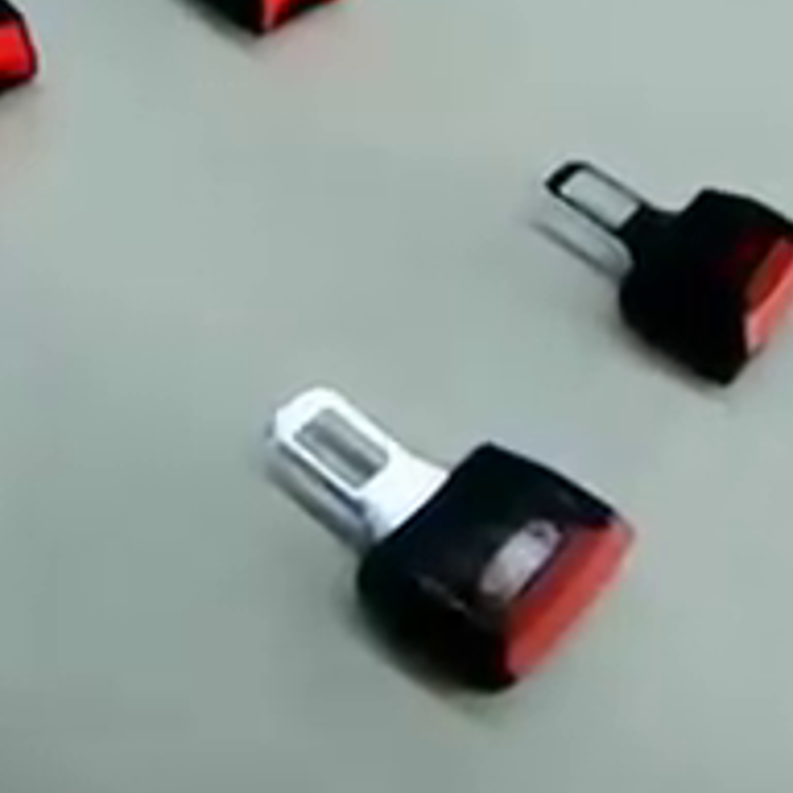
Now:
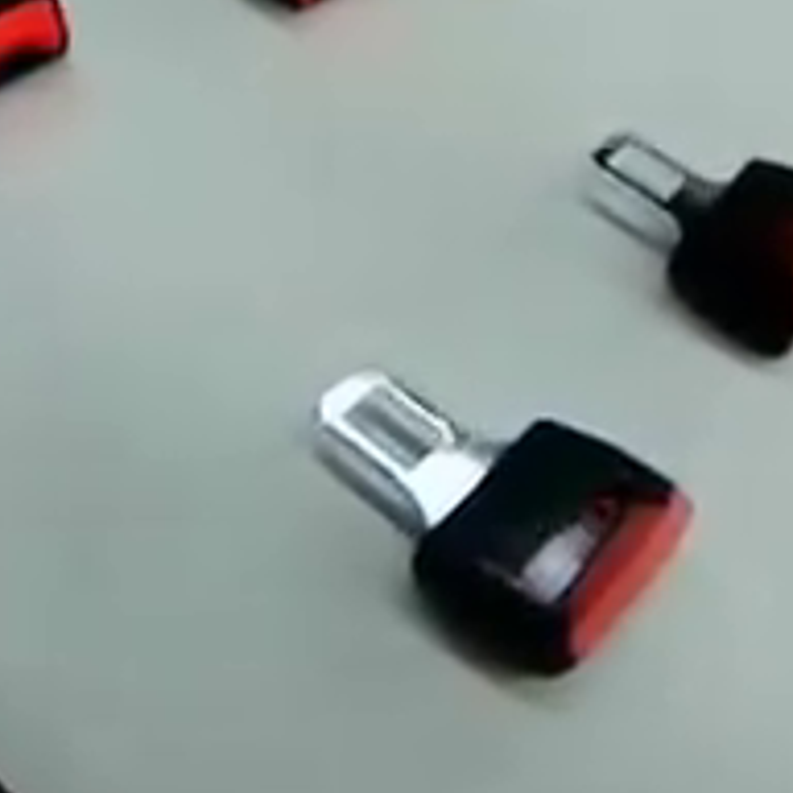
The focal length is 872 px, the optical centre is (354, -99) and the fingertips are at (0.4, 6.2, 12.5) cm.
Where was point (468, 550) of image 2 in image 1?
[410, 568]
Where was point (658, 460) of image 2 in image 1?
[597, 485]
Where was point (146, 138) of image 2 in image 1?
[111, 161]
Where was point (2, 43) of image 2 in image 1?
out of view
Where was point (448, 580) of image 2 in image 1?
[389, 596]
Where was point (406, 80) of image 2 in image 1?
[367, 105]
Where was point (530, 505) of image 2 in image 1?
[472, 526]
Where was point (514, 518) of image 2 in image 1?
[456, 538]
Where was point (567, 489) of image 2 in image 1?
[509, 511]
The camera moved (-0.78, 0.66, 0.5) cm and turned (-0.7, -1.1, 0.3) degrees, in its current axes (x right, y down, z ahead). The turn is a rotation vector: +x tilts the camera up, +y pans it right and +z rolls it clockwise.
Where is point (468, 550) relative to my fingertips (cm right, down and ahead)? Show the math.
In image 1: (410, 568)
Lens distortion: too large to triangulate
Estimated depth ≈ 13.5 cm
Right of the camera ≈ 2.2 cm
Down from the camera ≈ 12.7 cm
From the fingertips = (right, down, depth) - fingertips = (2.2, 12.7, 13.5) - (0.4, 6.2, 12.5) = (1.8, 6.5, 1.0) cm
Between the fingers? no
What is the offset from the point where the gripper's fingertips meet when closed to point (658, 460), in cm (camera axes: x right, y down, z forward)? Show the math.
In image 1: (597, 485)
Lens distortion: too large to triangulate
Estimated depth ≈ 17.6 cm
Right of the camera ≈ 7.6 cm
Down from the camera ≈ 14.0 cm
From the fingertips = (right, down, depth) - fingertips = (7.6, 14.0, 17.6) - (0.4, 6.2, 12.5) = (7.2, 7.8, 5.1) cm
Between the fingers? no
